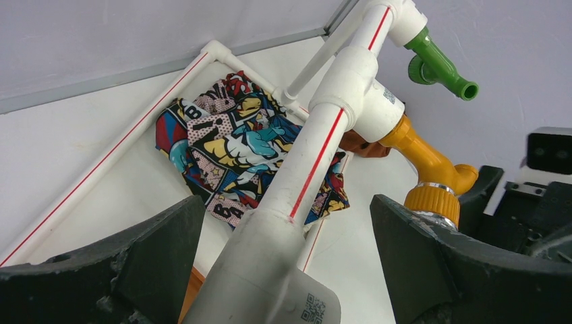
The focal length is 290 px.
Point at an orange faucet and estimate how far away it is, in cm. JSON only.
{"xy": [446, 181], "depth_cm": 21.7}
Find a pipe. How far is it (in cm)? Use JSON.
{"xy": [289, 198], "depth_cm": 14.1}
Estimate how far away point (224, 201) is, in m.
0.518
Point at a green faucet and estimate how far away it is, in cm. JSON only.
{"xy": [432, 67], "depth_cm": 31.6}
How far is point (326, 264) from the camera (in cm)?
59.1
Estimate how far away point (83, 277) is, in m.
0.062
